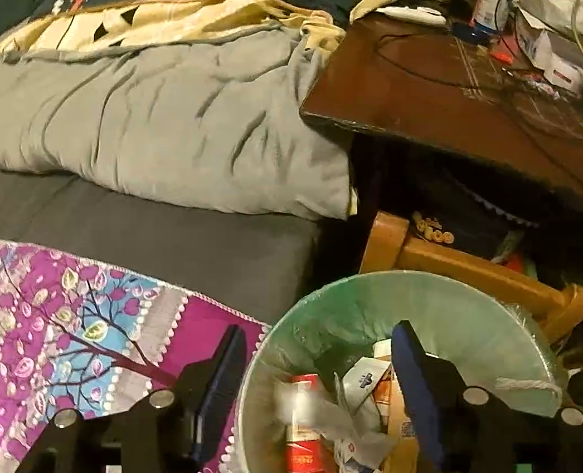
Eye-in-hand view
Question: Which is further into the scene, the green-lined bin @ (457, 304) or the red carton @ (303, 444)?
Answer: That's the green-lined bin.

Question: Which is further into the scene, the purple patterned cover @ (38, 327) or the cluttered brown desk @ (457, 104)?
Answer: That's the cluttered brown desk.

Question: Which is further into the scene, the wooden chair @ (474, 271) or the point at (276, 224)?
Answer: That's the point at (276, 224).

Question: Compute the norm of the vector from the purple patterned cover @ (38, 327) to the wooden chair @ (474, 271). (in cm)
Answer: It's about 45.1 cm.

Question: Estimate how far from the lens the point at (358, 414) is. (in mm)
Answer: Around 256 mm.

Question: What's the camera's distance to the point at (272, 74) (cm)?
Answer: 37.1 cm or so.

